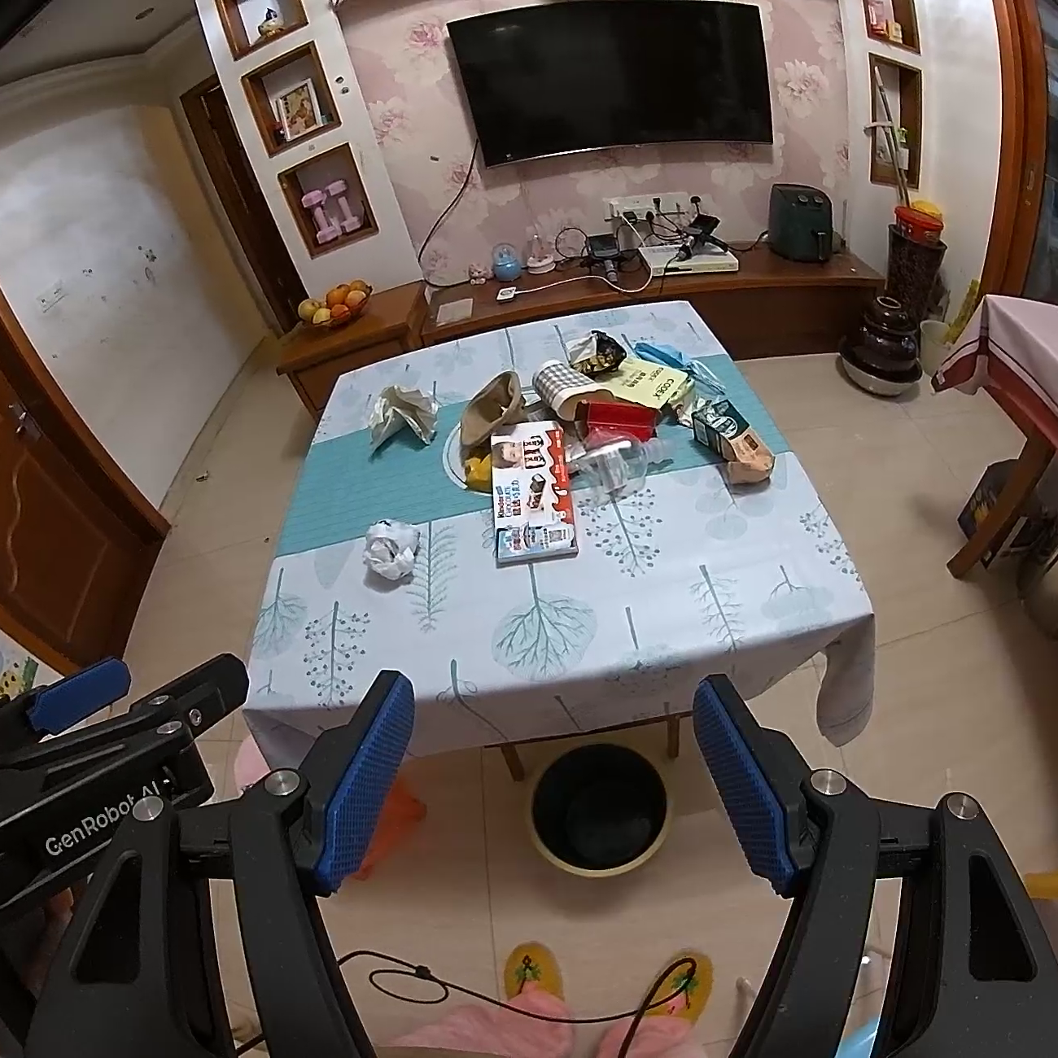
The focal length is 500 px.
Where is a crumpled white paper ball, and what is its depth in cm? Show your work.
Position in the image: (392, 550)
Opposite edges: (383, 579), (397, 521)
Span in the image = √((397 − 383)² + (579 − 521)²) = 60 px
True span ≈ 6.3 cm
Distance from the camera = focal length × true span ÷ span in the image = 500 × 6.3 ÷ 60 = 52.5 cm
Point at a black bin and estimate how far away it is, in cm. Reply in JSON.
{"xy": [600, 810], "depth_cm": 89.6}
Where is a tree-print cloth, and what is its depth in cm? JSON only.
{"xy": [612, 619], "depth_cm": 45.0}
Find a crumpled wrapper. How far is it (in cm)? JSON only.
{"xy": [404, 414], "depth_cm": 65.0}
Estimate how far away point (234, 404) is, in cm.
241.9
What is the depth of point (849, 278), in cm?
152.3
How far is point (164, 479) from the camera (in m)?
1.959
